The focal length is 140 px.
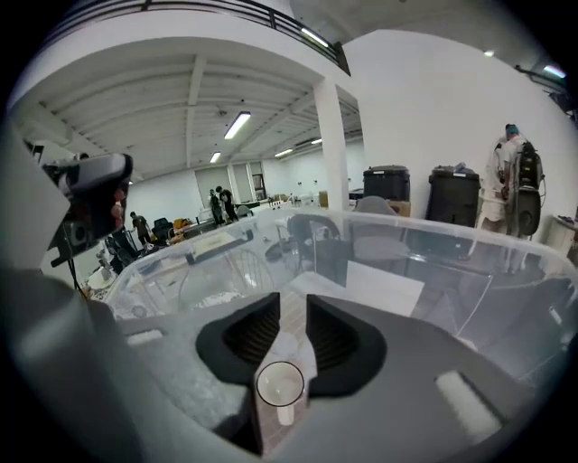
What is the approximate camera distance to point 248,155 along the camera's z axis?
5138 mm

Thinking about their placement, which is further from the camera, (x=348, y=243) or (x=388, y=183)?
(x=388, y=183)

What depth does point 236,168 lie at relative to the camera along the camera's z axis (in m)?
5.241

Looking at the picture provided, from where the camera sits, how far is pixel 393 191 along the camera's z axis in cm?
137.0

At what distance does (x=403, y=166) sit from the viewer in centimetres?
141.7

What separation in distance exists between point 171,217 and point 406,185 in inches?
275.72

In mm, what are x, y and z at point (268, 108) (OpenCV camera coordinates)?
(-478, -2479, 2275)

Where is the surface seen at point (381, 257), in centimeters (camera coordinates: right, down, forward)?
(16.2, 5.3, 21.7)

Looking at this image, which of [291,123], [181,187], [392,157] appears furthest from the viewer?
[181,187]

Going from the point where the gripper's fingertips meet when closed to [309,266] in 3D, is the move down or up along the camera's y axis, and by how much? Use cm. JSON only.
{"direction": "down", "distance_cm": 5.5}

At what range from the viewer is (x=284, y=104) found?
2206 millimetres

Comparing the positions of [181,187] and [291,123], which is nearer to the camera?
[291,123]

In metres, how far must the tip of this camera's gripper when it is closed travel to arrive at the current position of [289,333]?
0.310

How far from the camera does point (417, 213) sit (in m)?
1.680

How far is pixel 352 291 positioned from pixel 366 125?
2690 millimetres

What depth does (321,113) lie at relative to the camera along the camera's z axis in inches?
58.69

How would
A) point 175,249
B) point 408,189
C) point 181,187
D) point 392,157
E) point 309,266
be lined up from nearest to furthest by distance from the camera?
point 175,249 → point 309,266 → point 408,189 → point 392,157 → point 181,187

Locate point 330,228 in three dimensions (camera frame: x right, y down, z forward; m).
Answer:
(0.085, 0.000, 0.288)

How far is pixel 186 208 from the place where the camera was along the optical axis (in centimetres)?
475.0

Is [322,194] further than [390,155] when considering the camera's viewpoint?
Yes

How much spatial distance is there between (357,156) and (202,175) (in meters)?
6.116

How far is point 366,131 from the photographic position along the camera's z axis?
1867mm

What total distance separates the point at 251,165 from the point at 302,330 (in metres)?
6.034

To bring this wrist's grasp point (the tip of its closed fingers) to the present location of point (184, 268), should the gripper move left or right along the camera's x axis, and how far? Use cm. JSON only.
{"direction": "left", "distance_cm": 24.0}

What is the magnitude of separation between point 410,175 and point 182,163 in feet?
21.721

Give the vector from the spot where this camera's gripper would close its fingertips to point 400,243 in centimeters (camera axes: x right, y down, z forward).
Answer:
(18.6, -2.8, 8.1)

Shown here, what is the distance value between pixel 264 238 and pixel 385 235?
0.950 ft
